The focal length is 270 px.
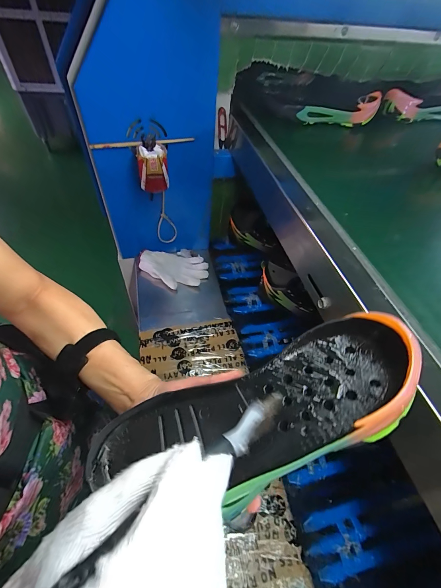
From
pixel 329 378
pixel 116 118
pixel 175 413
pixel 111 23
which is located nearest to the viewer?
pixel 329 378

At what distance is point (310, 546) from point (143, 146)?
2.778 ft

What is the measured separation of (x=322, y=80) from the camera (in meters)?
0.752

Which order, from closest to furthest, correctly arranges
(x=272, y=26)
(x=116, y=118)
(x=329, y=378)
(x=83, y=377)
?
(x=329, y=378) < (x=83, y=377) < (x=272, y=26) < (x=116, y=118)

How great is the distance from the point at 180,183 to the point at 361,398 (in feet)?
2.397

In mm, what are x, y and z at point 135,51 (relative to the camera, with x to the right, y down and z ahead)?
(-203, -580, 656)

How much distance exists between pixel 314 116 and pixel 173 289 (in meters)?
0.553

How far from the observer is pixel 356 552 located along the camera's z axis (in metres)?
0.486

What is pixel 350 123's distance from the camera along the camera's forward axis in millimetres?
652

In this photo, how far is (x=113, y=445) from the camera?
264 mm

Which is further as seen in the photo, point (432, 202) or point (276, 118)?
point (276, 118)

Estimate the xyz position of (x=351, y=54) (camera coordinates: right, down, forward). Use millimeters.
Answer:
(290, -530, 607)

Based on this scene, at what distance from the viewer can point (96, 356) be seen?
32.7cm

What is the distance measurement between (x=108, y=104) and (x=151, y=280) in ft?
1.707

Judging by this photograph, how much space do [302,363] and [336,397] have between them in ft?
0.124

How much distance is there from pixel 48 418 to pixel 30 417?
1.9cm

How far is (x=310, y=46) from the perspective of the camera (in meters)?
0.569

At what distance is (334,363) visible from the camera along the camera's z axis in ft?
0.762

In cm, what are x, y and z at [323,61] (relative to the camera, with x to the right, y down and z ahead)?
(23.3, -52.5, 61.8)

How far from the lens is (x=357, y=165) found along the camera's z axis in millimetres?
751

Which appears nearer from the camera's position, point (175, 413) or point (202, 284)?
point (175, 413)

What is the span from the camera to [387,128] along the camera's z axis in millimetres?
692

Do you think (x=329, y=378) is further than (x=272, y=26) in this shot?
No
